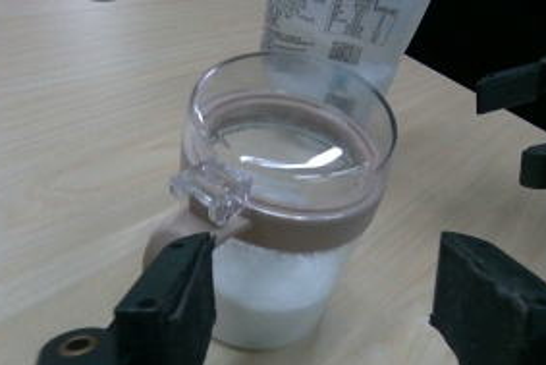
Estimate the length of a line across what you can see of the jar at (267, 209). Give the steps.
True size: about 13.1 cm
Opposite edges: (229, 343), (312, 58)
Apparent size = sqrt((312 - 229)^2 + (343 - 58)^2) = 297 px
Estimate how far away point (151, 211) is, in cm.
24.7
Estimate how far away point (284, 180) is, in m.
0.14
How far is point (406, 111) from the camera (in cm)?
40.4
